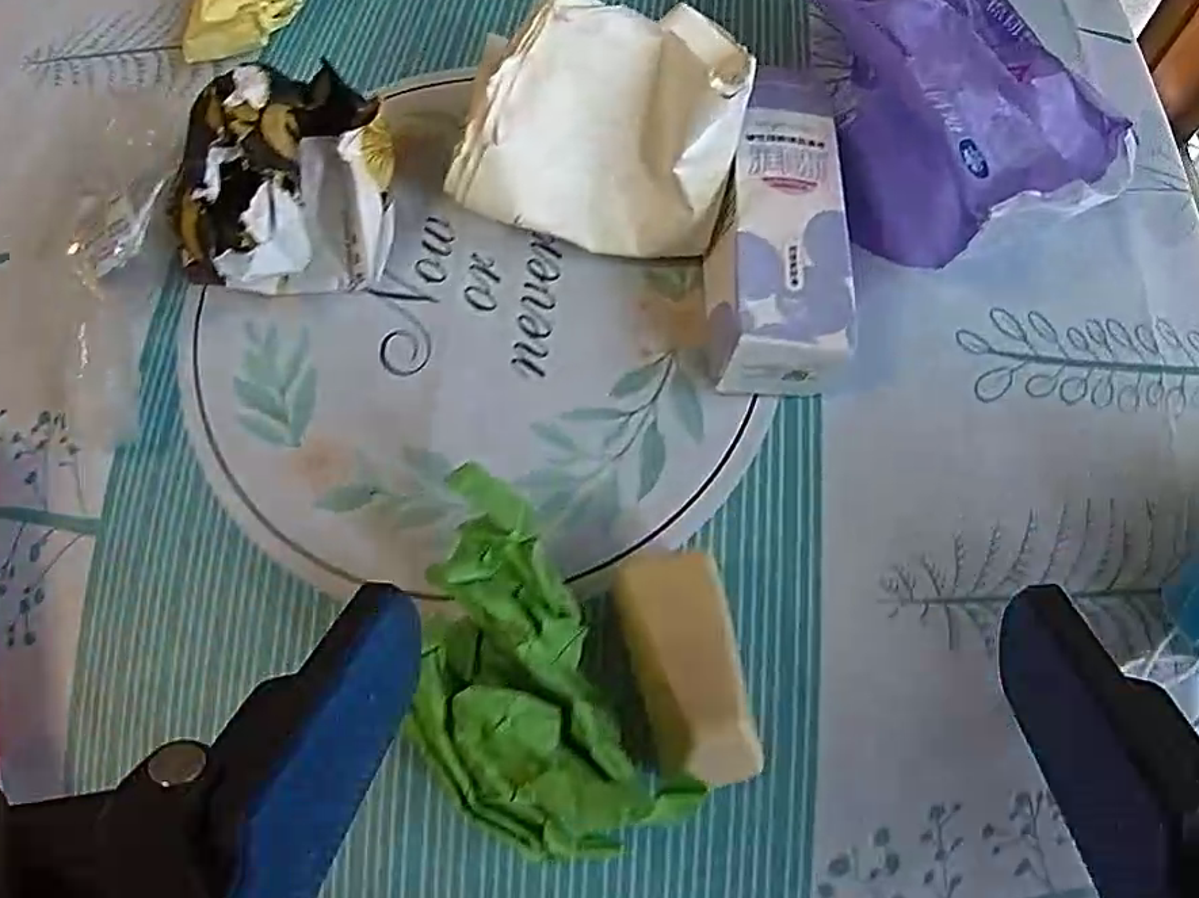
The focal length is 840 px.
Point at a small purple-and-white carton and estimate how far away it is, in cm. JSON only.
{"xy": [793, 232], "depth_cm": 24.4}
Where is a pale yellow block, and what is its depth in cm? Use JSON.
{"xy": [691, 665], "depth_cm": 18.4}
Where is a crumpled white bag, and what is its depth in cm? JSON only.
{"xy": [596, 123], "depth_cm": 24.0}
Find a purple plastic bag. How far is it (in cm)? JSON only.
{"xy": [955, 96], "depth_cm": 23.9}
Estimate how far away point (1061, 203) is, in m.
0.236
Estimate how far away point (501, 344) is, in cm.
25.6
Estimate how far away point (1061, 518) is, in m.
0.255
